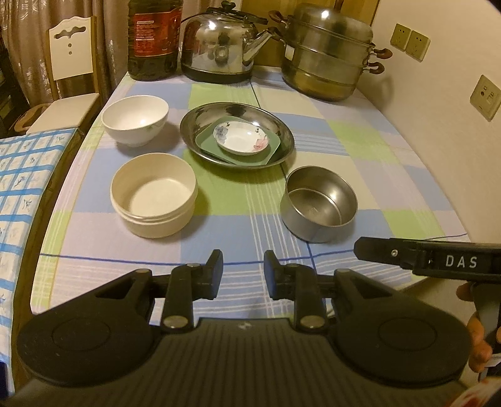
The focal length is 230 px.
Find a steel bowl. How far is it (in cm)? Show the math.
Position in the image: (202, 116)
Edge pixels: (179, 128), (294, 143)
Size in the image = sqrt((294 - 179)^2 + (143 - 128)^2) = 116 px
True size ≈ 21.3 cm
Depth = focal length * true size / size in the image = 230 * 21.3 / 116 = 42.2 cm
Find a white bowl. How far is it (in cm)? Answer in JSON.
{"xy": [133, 120], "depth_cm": 40.1}
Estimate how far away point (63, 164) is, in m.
0.739
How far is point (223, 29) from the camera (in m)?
0.509
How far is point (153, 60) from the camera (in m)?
0.531
